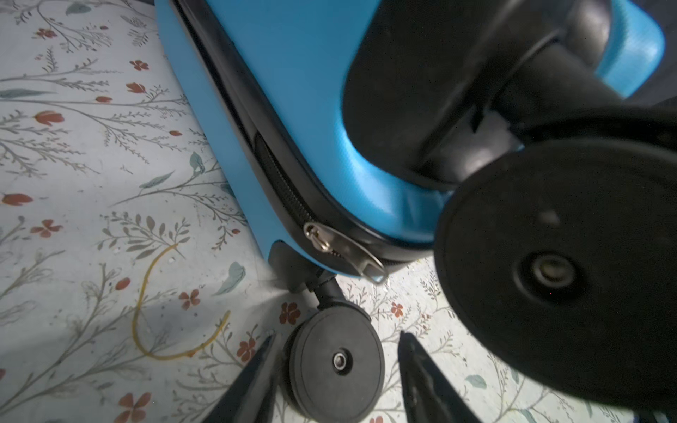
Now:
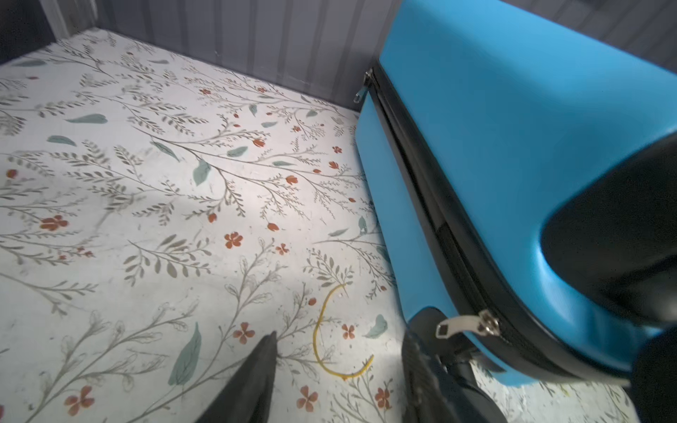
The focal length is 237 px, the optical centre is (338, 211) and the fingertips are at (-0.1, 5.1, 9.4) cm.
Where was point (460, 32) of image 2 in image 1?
out of view
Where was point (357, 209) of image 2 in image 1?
[185, 144]
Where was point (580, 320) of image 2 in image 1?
[396, 206]
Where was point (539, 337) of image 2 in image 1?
[362, 237]
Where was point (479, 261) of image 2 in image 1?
[294, 168]
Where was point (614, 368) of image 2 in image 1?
[428, 241]
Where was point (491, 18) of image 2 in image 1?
out of view
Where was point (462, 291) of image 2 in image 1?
[287, 210]
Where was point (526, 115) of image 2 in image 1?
out of view
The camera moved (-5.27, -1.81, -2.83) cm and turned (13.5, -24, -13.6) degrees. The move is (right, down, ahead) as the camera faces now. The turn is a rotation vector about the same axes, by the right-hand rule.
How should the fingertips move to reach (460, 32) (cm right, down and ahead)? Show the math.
In image 1: out of view, so can't triangulate
Depth ≈ 17.1 cm
Right of the camera ≈ 8.8 cm
Down from the camera ≈ -12.1 cm
From the fingertips = (right, down, depth) - fingertips = (8.8, -12.1, 17.1) - (-0.1, 5.1, 9.4) = (8.9, -17.2, 7.7) cm
Between the fingers? no
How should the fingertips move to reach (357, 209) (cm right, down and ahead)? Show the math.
In image 1: (185, 144)
Lens distortion: small
Corrected for the turn = (185, 144) rotated by (-13.5, 24, 13.6) degrees = (314, 190)
Shift in x = 314 - 357 = -43 px
Pixels from centre = 314 - 338 = -24 px
Depth = (focal length * move right - pixels from centre * move ahead) / shift = (237 * (-5.27) - (-24) * (-2.83)) / (-43) = (-1248.99 - 67.92) / (-43) = -1316.91 / (-43) = 30.6 cm
Right of the camera = (x - centre x) * depth / focal length = (357 - 338) * 30.6 / 237 = 2.5 cm
Down from the camera = (y - centre y) * depth / focal length = (209 - 211) * 30.6 / 237 = -0.3 cm
From the fingertips = (right, down, depth) - fingertips = (2.5, -0.3, 30.6) - (-0.1, 5.1, 9.4) = (2.6, -5.4, 21.2) cm
Between the fingers? no
